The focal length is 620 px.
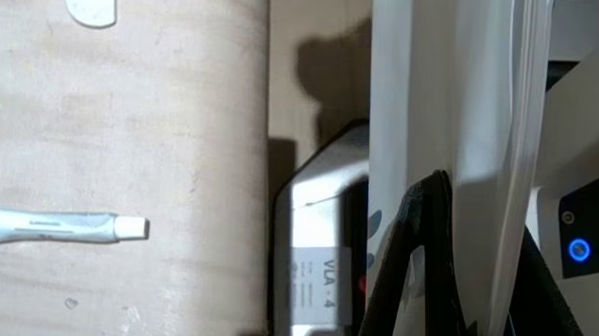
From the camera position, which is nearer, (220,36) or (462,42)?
(462,42)

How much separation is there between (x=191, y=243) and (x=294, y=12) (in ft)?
3.063

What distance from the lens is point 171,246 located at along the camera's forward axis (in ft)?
0.957

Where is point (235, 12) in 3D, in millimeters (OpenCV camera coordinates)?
(-30, -78, 329)

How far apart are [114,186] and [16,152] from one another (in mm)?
44

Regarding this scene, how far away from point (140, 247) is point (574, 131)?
0.697 feet

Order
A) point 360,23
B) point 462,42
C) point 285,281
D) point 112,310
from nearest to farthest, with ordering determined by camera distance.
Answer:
point 462,42 < point 112,310 < point 285,281 < point 360,23

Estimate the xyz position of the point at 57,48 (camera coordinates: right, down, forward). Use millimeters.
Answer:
(-109, -54, 312)

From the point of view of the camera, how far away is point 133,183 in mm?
298

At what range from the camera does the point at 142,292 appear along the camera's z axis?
11.26 inches

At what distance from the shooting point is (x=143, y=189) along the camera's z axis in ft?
0.977

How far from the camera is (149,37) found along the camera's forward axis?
0.317 m

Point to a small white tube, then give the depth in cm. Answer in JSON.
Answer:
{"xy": [52, 226], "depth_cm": 28.4}

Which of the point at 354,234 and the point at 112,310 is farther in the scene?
the point at 354,234

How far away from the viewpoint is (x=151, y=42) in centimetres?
31.6

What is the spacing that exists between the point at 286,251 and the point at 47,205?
1.664 ft

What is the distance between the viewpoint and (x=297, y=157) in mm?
1104

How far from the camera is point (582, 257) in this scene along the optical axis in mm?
401
